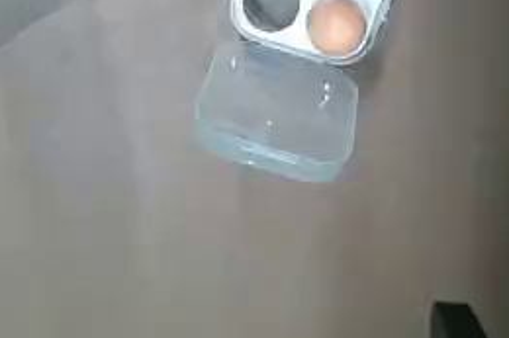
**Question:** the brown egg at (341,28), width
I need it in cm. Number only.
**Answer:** 4.0

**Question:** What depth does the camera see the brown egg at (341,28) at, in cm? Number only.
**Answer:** 51.4

